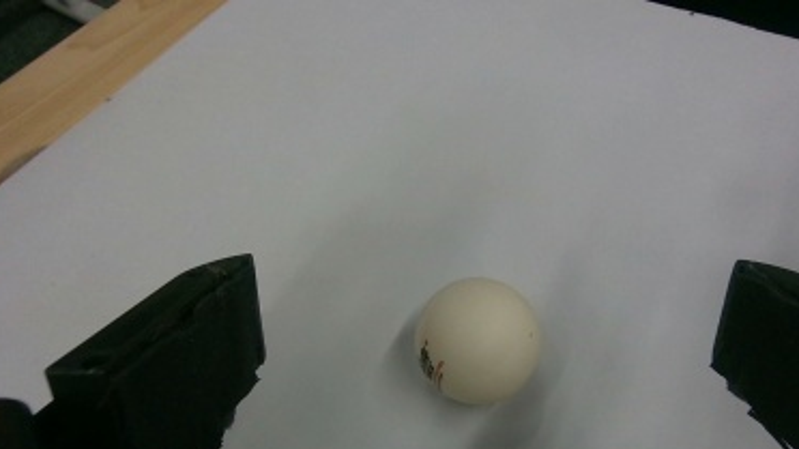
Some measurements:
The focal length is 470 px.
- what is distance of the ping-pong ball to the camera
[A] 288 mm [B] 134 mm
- [B]
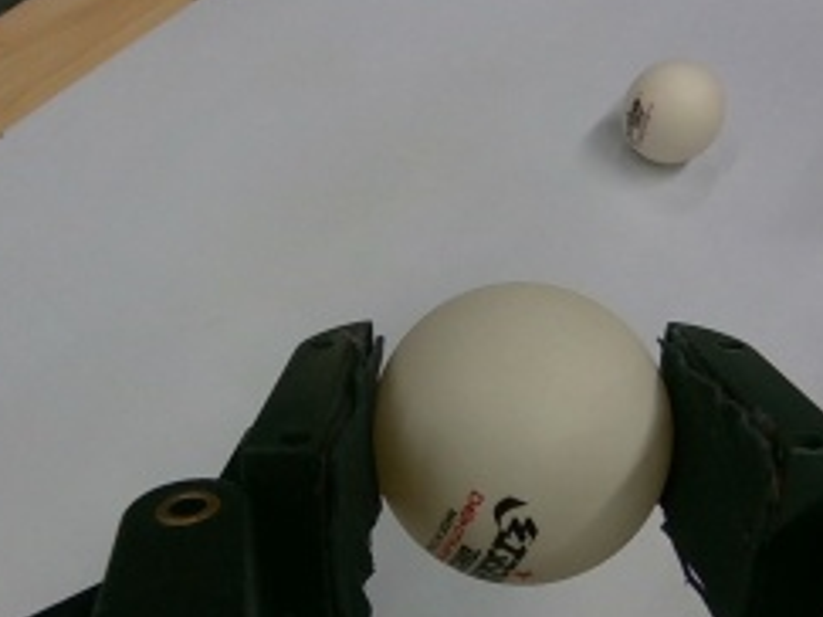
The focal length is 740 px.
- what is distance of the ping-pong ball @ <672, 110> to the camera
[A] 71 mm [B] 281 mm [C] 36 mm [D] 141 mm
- [B]
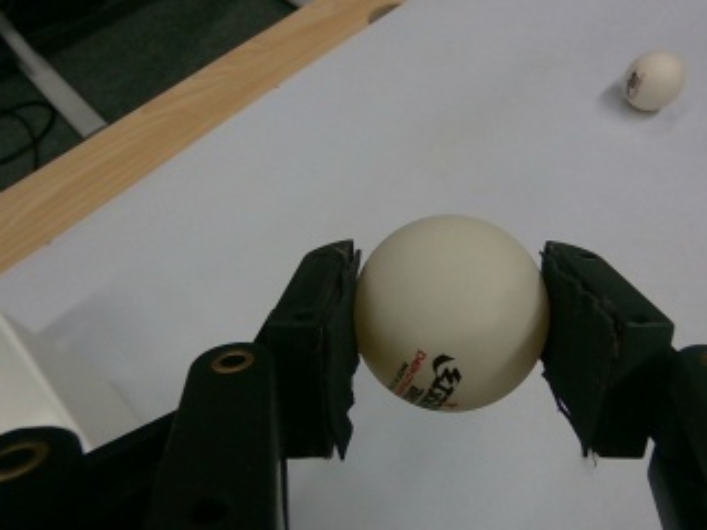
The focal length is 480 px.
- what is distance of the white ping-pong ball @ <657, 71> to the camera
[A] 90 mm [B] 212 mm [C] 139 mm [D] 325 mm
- [D]
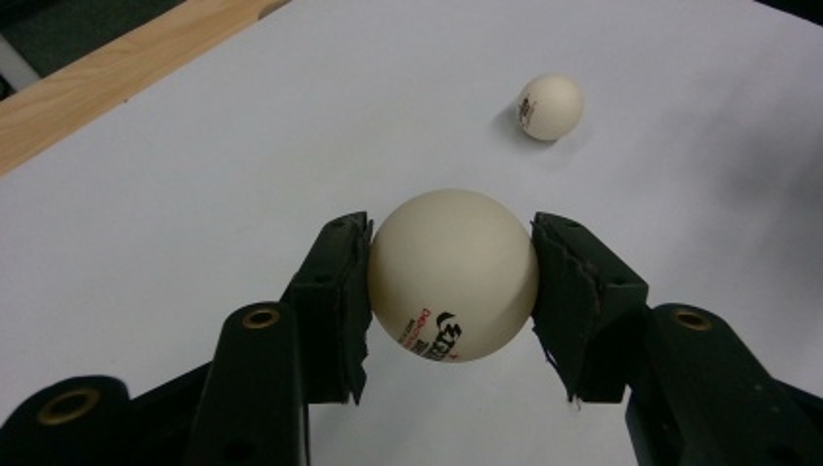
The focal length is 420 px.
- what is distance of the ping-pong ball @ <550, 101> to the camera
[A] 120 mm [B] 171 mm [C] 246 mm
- [C]
